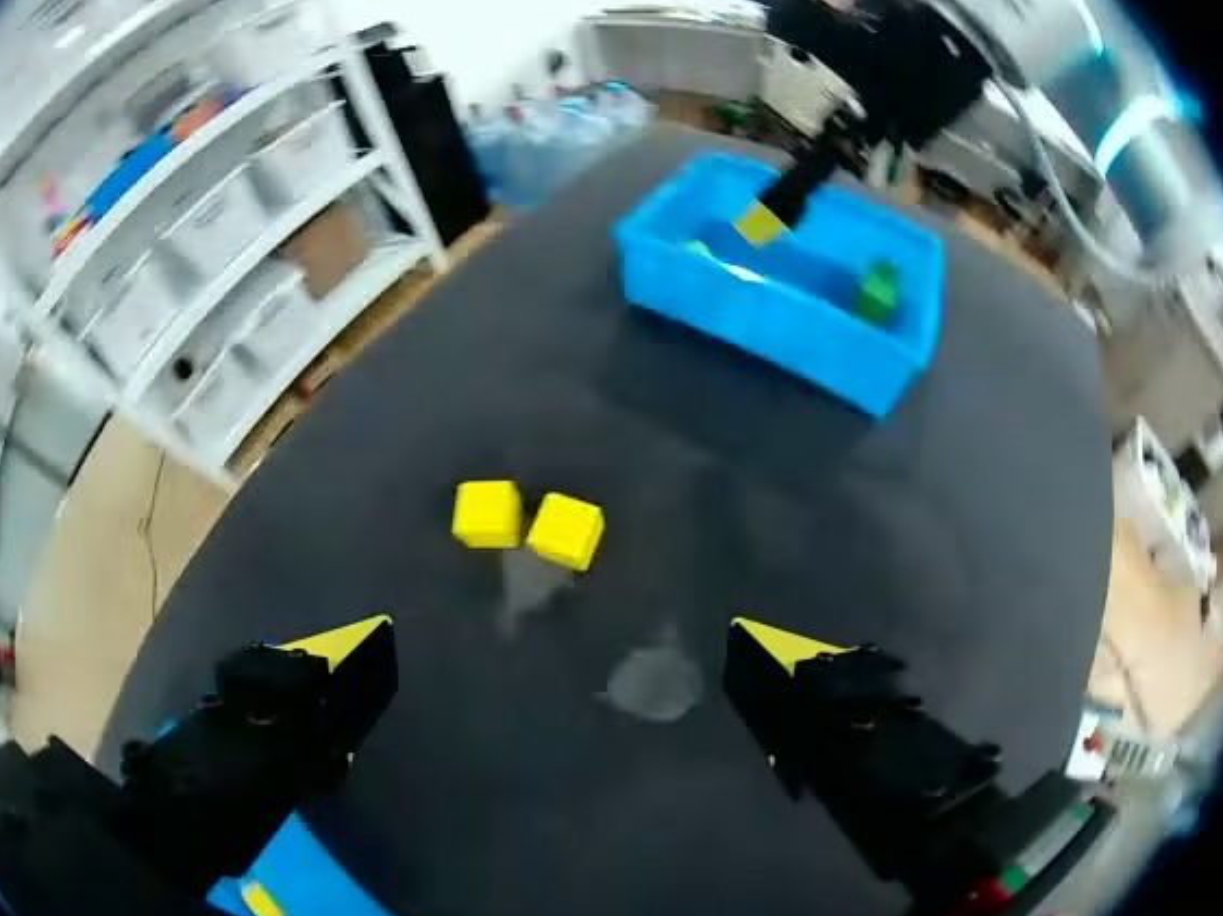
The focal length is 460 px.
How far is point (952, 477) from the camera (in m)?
0.233
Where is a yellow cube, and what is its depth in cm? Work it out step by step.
Position in the image: (569, 525)
Opposite edges: (555, 559), (578, 501)
Span in the image = √((578 − 555)² + (559 − 501)²) = 62 px
Actual span ≈ 3.4 cm
Depth = focal length × actual span / span in the image = 460 × 3.4 / 62 = 25.2 cm
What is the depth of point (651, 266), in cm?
29.8
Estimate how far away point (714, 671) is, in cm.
21.7
